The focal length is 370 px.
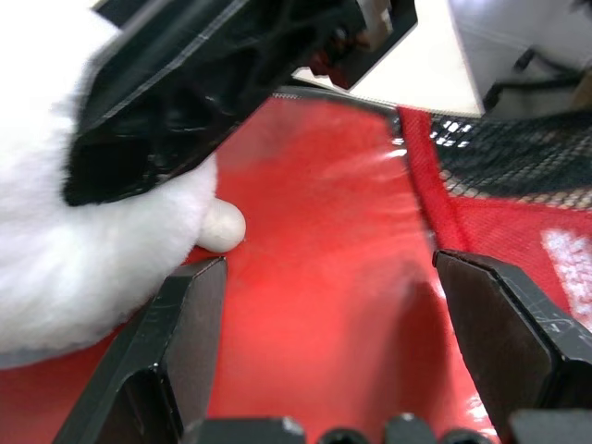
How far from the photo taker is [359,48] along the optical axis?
0.09 m

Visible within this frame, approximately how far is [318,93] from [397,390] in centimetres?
10.8

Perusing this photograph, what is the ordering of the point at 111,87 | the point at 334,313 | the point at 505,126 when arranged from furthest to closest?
the point at 505,126
the point at 334,313
the point at 111,87

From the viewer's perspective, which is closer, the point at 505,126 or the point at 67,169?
the point at 67,169

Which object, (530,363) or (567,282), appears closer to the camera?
(530,363)

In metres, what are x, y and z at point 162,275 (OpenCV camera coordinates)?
(-0.030, 0.012, 0.081)

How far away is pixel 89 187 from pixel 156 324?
28 mm

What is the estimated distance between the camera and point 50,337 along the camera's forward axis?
0.07 m

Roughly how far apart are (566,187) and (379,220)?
74 mm

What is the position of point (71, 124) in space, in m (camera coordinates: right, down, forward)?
(-0.038, -0.017, 0.061)

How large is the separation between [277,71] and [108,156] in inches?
1.43

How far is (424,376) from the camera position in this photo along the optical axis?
0.10m

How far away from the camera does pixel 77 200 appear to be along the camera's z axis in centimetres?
6.6

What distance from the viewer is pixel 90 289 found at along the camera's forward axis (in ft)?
0.23

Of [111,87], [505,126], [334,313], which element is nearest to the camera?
[111,87]

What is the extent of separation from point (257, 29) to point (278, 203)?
6.4cm

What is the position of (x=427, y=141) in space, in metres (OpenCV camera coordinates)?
(0.051, -0.031, 0.141)

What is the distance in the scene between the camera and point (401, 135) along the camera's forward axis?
141mm

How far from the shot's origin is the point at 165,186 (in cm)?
7.6

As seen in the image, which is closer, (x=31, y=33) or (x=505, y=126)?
(x=31, y=33)

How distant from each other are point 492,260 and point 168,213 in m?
0.07

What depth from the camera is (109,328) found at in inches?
3.13

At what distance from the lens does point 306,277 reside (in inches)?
4.35
